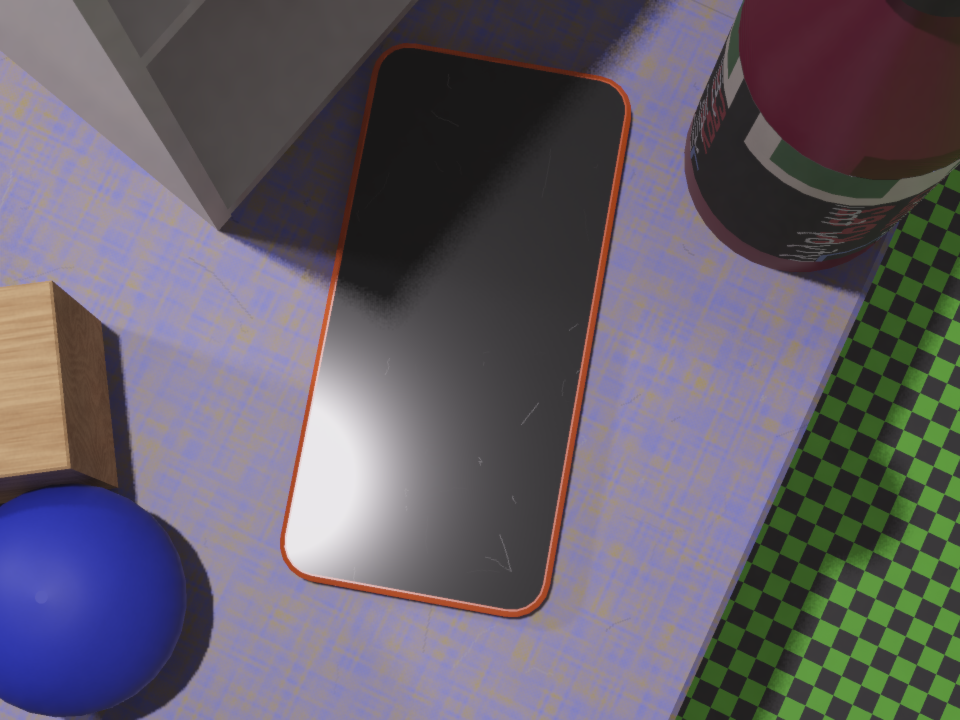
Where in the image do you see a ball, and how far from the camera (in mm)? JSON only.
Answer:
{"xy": [84, 599], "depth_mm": 434}

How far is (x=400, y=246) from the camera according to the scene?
50.0 centimetres

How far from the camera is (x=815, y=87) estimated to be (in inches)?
14.98

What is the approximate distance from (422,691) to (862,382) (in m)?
0.868

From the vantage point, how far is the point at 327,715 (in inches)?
19.23

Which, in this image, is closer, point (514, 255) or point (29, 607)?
point (29, 607)

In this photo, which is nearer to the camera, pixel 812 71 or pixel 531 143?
pixel 812 71

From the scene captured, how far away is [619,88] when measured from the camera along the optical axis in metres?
0.509

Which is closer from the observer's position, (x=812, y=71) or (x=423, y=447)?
(x=812, y=71)

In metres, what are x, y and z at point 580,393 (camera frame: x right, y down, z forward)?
(0.028, 0.009, 0.495)

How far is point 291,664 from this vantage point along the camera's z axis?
0.490 m

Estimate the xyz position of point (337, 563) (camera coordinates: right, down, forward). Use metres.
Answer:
(-0.040, 0.057, 0.487)

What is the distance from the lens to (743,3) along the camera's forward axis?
1.347ft

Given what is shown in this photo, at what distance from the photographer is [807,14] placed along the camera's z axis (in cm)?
37.5

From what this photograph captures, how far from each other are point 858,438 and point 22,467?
3.096 ft

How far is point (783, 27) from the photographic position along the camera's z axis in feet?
1.254

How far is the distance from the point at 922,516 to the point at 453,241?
86.5cm

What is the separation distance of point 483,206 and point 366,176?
0.035m
